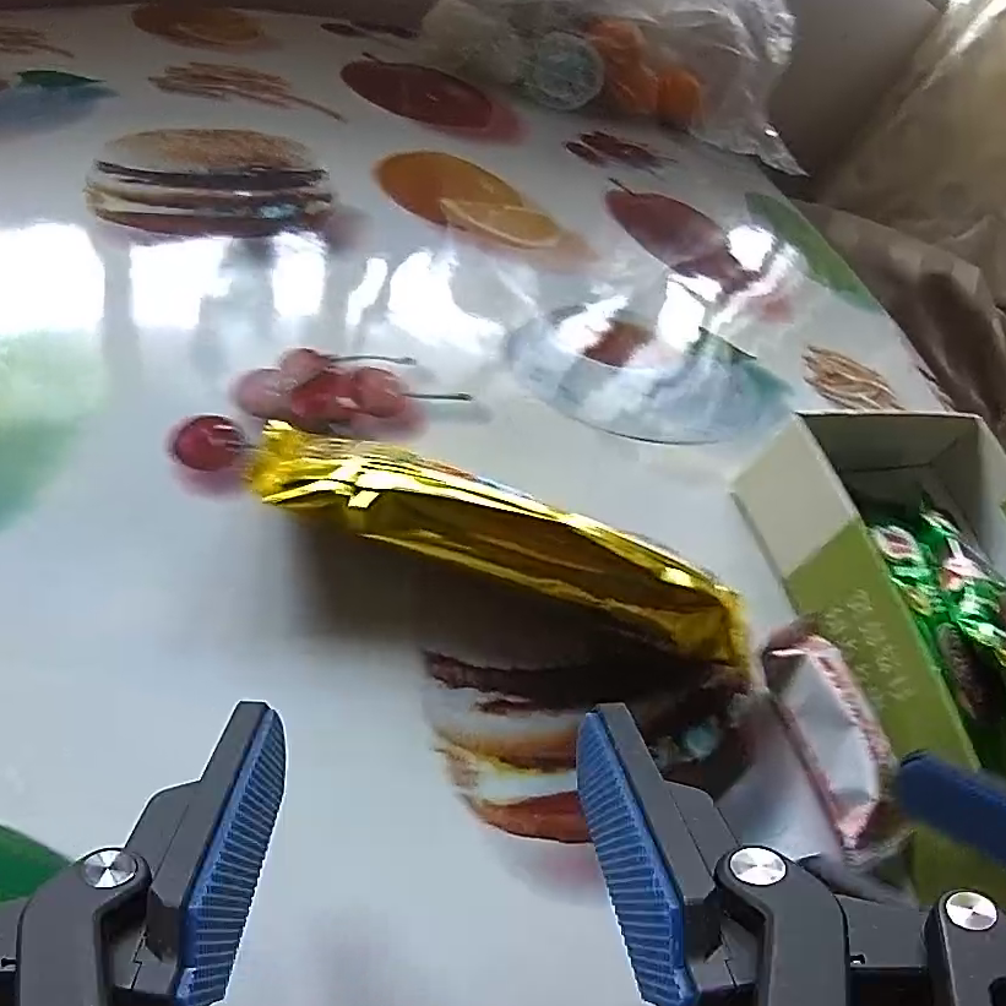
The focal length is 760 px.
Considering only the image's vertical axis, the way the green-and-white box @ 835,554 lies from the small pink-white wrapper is up.
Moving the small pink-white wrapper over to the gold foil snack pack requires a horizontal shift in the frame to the left.
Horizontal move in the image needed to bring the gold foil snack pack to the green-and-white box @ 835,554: right.
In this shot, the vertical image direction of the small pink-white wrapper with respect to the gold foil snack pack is down.
